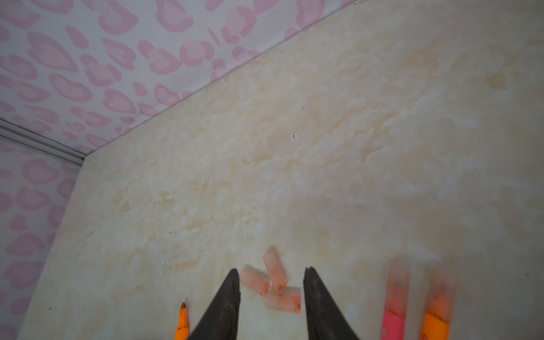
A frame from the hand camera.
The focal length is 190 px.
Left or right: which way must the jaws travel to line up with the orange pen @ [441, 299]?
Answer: Right.
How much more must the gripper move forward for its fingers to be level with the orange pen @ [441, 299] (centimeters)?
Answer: 3.0 centimetres.
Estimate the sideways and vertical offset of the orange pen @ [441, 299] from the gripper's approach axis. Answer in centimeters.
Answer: Right 13.8 centimetres and down 6.7 centimetres.
